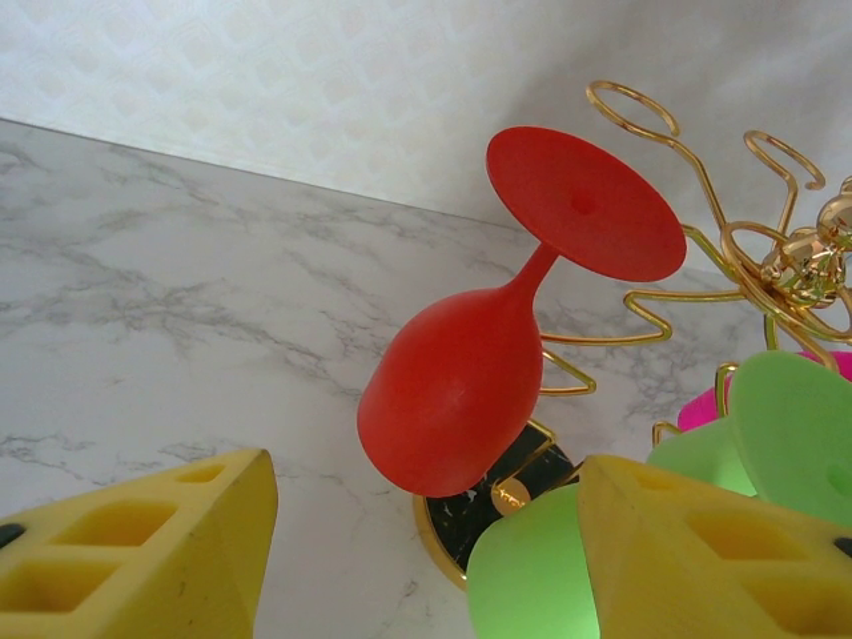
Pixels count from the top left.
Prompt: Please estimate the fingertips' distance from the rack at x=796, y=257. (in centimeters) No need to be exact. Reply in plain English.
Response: Right now, the rack at x=796, y=257 is 20 cm from the gripper tips.

